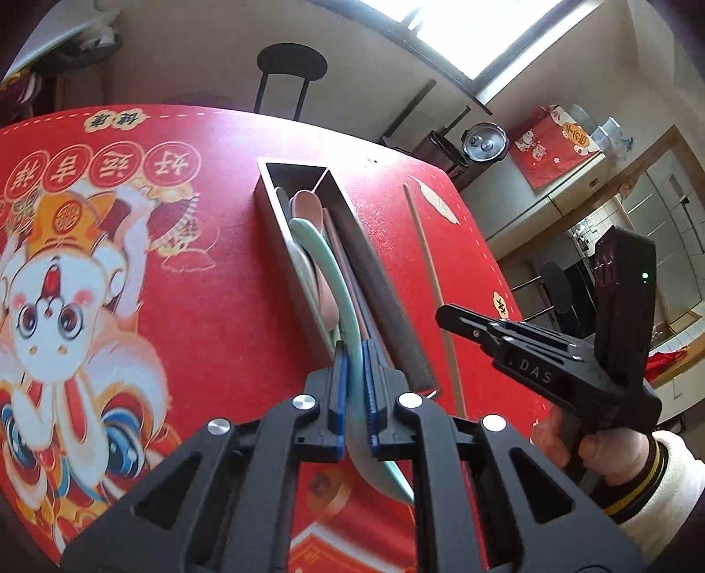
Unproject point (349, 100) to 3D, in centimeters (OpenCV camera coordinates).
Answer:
(-1.5, -86.1, 107.0)

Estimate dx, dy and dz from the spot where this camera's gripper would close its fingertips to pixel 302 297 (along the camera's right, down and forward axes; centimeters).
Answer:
(-4.2, -2.3, 9.7)

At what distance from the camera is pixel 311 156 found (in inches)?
14.54

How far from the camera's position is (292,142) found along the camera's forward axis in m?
0.362

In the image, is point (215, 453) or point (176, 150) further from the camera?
point (176, 150)

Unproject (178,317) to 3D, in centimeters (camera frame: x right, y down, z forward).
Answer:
(-13.9, 2.7, 18.4)

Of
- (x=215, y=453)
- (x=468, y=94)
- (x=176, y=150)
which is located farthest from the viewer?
(x=468, y=94)

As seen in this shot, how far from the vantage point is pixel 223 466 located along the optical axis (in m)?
0.050

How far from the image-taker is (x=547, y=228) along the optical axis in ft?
5.442

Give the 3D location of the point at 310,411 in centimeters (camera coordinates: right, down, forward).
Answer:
(-1.3, 3.9, 7.5)

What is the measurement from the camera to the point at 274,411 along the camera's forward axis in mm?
72

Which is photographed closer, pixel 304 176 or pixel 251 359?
pixel 251 359

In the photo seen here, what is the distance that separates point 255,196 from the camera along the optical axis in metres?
0.281

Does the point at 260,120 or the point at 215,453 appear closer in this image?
the point at 215,453

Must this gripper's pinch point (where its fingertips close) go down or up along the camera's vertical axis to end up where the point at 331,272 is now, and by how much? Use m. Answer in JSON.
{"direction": "up", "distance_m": 0.040}

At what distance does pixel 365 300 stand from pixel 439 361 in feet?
0.413

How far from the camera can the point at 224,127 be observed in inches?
12.00

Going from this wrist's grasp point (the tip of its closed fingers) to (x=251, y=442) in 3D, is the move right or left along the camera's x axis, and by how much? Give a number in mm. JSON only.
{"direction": "left", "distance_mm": 29}

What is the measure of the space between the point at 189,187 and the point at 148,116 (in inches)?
6.57

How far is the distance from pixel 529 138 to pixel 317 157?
171.9 cm

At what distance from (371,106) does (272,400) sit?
1361 mm

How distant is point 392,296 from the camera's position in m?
0.263

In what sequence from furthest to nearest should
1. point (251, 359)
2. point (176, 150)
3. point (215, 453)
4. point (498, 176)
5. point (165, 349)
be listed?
point (498, 176), point (176, 150), point (251, 359), point (165, 349), point (215, 453)

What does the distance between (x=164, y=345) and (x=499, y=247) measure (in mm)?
2036

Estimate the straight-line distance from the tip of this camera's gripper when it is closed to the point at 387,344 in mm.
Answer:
155

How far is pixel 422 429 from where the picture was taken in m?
0.066

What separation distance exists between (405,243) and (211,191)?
0.268 metres
